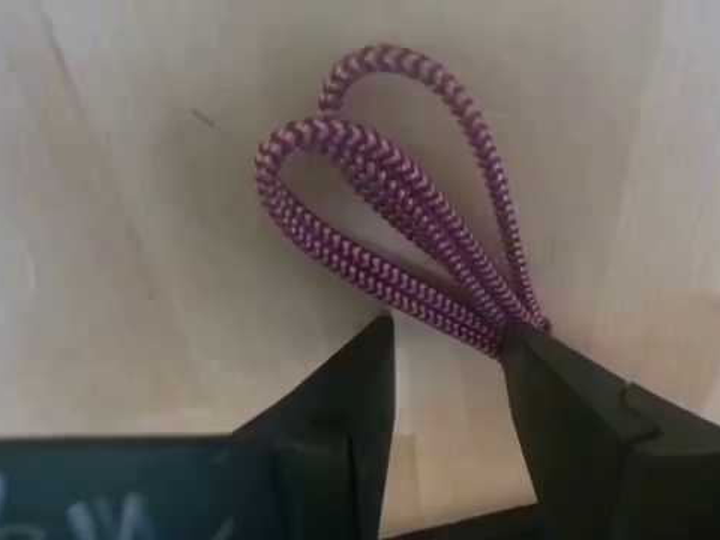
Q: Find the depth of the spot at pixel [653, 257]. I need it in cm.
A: About 10.2 centimetres
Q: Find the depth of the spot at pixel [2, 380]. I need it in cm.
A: About 9.8 centimetres
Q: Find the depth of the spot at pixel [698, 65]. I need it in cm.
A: About 7.8 centimetres
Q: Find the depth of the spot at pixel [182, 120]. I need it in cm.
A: About 7.5 centimetres
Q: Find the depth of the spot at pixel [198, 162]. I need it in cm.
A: About 7.9 centimetres
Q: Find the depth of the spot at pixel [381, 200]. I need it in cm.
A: About 8.5 centimetres
